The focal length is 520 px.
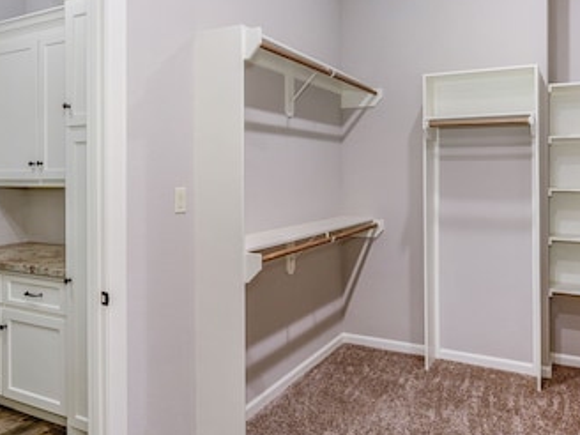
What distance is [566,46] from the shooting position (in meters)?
3.37

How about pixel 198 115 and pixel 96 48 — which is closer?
pixel 96 48

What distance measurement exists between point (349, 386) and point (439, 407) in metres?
0.56

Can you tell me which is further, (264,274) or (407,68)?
(407,68)

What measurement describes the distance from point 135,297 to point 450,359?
2426 millimetres

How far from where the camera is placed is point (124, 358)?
2.07 m

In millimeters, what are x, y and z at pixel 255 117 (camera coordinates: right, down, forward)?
(-191, -565, 2853)

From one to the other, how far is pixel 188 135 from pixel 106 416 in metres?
1.18

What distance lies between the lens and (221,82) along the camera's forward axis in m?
2.29

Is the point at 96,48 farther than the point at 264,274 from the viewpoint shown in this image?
No

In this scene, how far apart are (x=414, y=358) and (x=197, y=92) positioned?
2461 millimetres

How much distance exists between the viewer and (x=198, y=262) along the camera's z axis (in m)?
2.42

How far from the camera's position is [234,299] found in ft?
7.63

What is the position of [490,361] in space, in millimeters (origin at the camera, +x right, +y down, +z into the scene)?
(1351, 954, 3543)

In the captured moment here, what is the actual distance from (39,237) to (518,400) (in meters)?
3.22

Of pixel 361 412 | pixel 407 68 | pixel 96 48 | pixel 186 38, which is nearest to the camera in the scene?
pixel 96 48

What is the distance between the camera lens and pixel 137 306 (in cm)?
212

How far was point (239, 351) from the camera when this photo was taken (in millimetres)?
2341

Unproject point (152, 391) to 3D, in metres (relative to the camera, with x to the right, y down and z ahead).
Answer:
(-0.56, 0.71, 2.23)

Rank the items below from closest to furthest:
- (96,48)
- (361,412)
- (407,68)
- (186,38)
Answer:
(96,48) → (186,38) → (361,412) → (407,68)

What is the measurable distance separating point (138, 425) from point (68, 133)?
4.71 ft

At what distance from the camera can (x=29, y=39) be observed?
3124 millimetres

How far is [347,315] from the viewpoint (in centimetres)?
403
